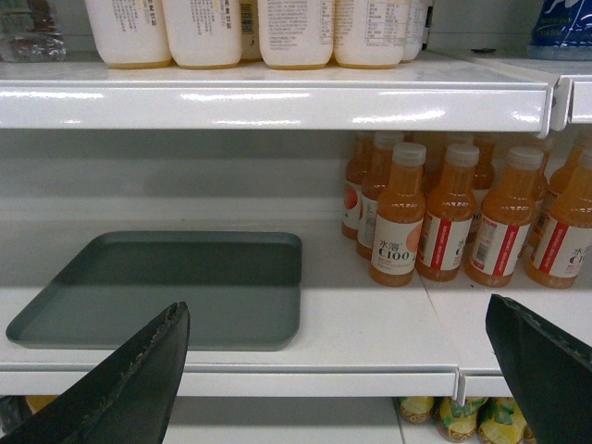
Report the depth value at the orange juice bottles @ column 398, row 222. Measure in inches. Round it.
19 inches
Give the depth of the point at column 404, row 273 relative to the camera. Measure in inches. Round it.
20 inches
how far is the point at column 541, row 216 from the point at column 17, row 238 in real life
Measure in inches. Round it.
33 inches
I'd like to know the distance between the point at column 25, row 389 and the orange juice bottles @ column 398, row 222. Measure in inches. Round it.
18 inches
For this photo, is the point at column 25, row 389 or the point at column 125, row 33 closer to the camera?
the point at column 125, row 33
